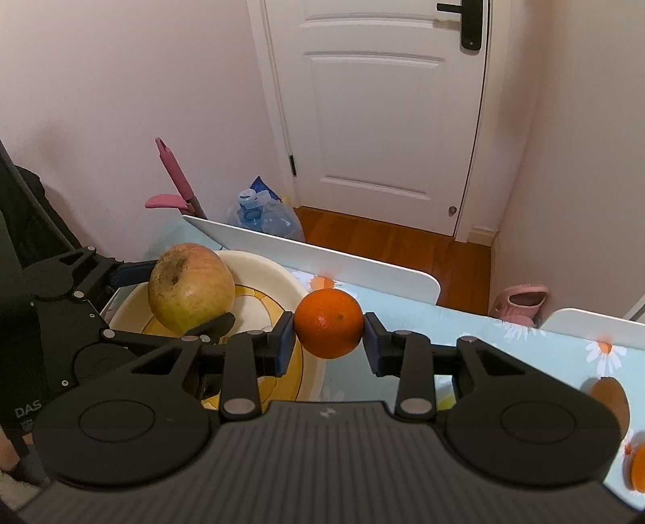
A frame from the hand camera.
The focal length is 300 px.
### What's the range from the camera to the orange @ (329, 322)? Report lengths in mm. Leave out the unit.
123

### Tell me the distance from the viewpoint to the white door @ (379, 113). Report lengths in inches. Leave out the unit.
39.0

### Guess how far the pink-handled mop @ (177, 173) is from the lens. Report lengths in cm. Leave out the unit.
40.9

